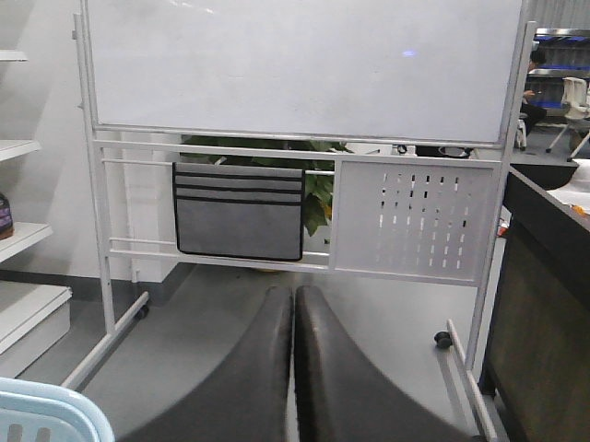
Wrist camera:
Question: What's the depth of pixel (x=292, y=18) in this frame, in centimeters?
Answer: Estimated at 118.2 cm.

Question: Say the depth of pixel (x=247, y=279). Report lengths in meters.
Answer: It's roughly 2.182 m from the lens.

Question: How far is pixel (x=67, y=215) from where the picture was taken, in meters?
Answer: It's 1.830 m away.

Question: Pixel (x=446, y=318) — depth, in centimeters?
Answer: About 189.1 cm.

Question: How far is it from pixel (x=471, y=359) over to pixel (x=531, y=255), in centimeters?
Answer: It comes to 44.8 cm.

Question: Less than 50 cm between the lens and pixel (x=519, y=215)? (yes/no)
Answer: No.

